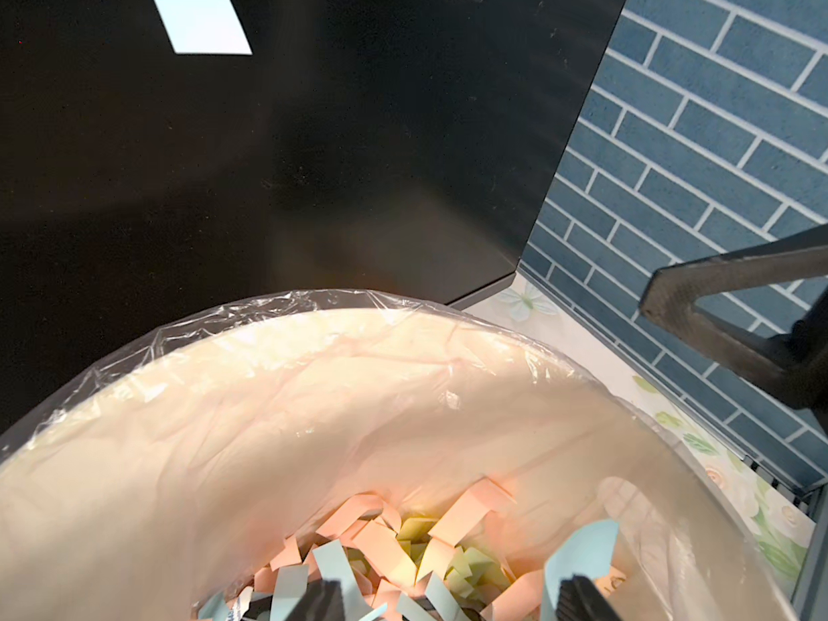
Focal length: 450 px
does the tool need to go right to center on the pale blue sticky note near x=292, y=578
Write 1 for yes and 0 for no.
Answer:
0
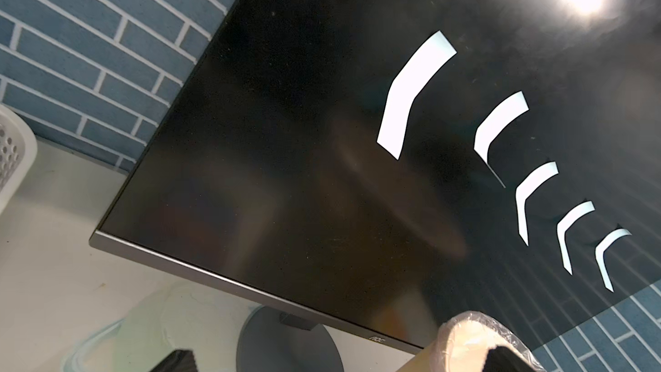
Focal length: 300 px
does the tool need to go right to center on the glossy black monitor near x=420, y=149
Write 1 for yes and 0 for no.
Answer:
1
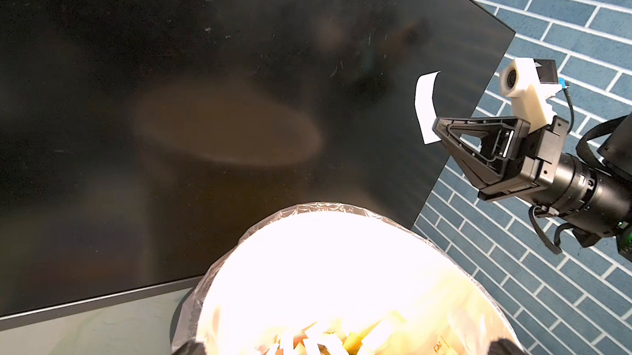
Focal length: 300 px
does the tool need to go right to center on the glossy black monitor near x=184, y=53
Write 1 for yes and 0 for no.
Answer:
0
